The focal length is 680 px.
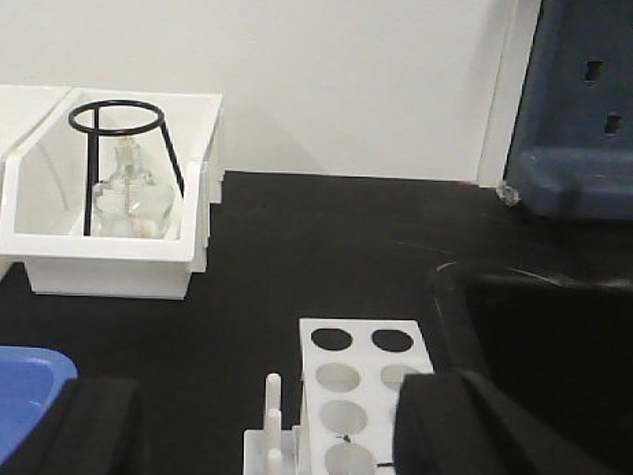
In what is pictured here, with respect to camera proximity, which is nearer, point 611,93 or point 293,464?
point 293,464

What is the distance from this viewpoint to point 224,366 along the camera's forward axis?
19.62 inches

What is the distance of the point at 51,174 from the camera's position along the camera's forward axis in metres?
0.600

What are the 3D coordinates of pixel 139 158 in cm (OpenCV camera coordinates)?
(-15.9, -7.1, 60.0)

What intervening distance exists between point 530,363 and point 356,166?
291 millimetres

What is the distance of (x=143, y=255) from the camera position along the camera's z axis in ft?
1.700

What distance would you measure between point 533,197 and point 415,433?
64.7 cm

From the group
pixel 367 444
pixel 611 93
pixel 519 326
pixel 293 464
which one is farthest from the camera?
pixel 611 93

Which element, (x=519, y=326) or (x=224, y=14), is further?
(x=224, y=14)

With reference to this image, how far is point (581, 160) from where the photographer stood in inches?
29.37

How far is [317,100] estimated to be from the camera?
2.494ft

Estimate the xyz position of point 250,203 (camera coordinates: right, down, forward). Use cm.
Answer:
(-7.2, -3.7, 73.2)

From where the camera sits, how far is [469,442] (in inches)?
3.71

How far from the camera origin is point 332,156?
0.794 m

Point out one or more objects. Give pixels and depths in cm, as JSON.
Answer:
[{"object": "white rack", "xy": [359, 403], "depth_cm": 33.8}, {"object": "dark sink", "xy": [572, 333], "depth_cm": 64.5}]

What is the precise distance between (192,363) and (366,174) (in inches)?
15.01

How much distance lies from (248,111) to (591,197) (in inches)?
14.50

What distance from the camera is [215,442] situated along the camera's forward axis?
0.434m
